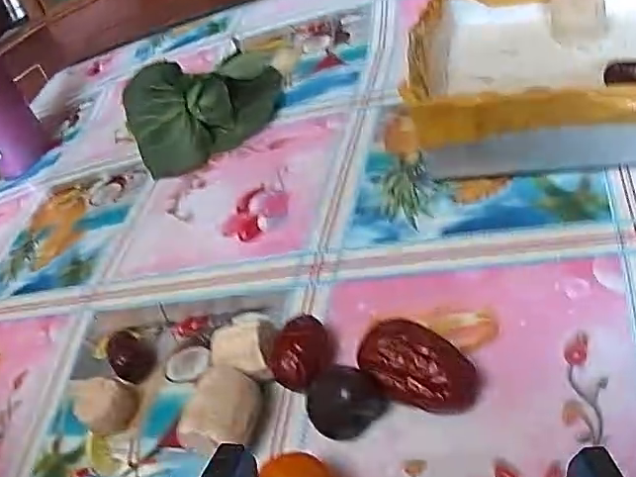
I need the width of the wrinkled red date at (415,365).
~2.8 cm
